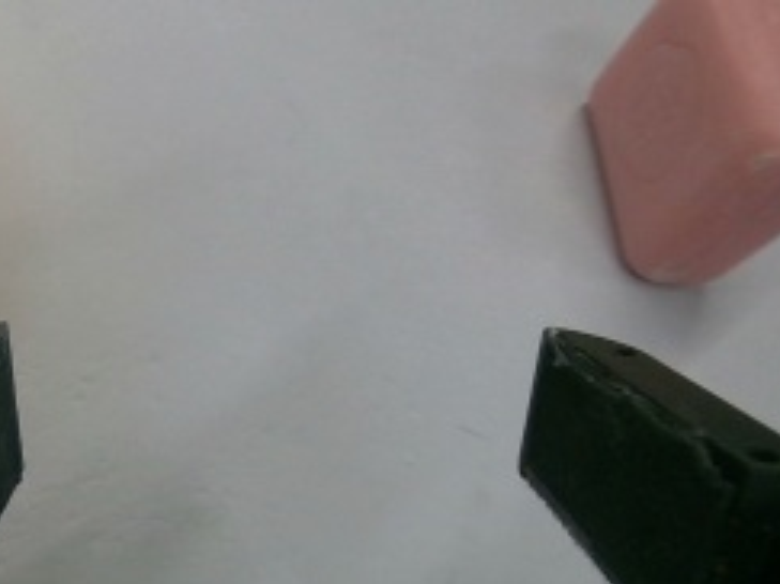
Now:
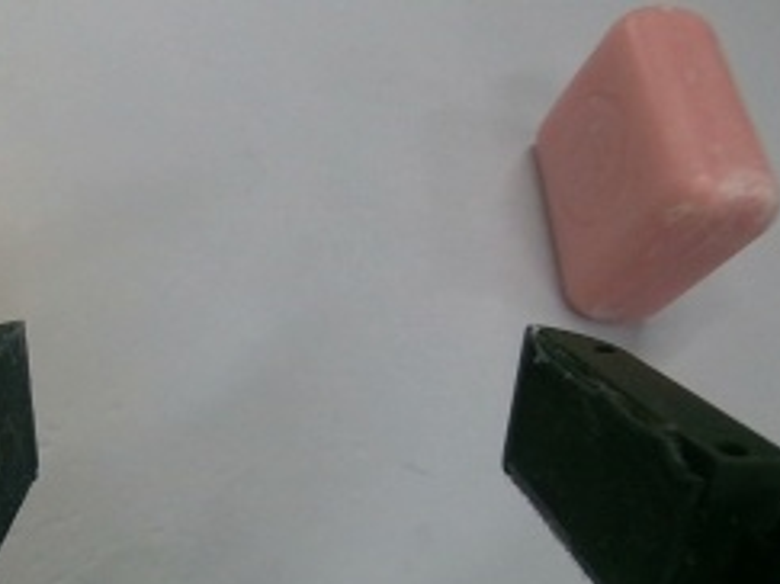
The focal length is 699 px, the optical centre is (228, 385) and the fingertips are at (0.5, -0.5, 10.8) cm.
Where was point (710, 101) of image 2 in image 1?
out of view
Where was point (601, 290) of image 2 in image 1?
[664, 250]
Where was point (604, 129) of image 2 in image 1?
[672, 79]
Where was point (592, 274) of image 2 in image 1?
[653, 233]
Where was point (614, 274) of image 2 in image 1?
[679, 232]
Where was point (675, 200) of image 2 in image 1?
[758, 148]
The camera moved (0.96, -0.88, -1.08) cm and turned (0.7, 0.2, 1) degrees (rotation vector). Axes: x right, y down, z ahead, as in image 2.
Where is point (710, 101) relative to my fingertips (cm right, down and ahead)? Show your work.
Same point in image 1: out of view, so can't triangulate
Depth by eye ≈ 17.5 cm
Right of the camera ≈ 12.2 cm
Down from the camera ≈ -7.2 cm
From the fingertips = (right, down, depth) - fingertips = (12.2, -7.2, 17.5) - (0.5, -0.5, 10.8) = (11.7, -6.7, 6.7) cm
Would closing now pinch that exact spot? no
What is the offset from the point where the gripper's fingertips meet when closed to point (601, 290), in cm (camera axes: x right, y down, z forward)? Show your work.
Same point in image 1: (664, 250)
Lens distortion: small
Corrected for the turn = (664, 250) rotated by (-0.7, -0.2, -1) degrees = (657, 252)
Disparity in x = 657 - 601 = 56 px
Pixels from centre = 657 - 228 = 429 px
Depth = (focal length * move right - pixels from centre * move ahead) / disparity = (699 * 0.96 - 429 * (-1.08)) / 56 = (671.04 - (-463.32)) / 56 = 1134.36 / 56 = 20.3 cm
Right of the camera = (x - centre x) * depth / focal length = (601 - 228) * 20.3 / 699 = 10.8 cm
Down from the camera = (y - centre y) * depth / focal length = (290 - 385) * 20.3 / 699 = -2.8 cm
From the fingertips = (right, down, depth) - fingertips = (10.8, -2.8, 20.3) - (0.5, -0.5, 10.8) = (10.3, -2.3, 9.5) cm
Would closing now pinch that exact spot? no
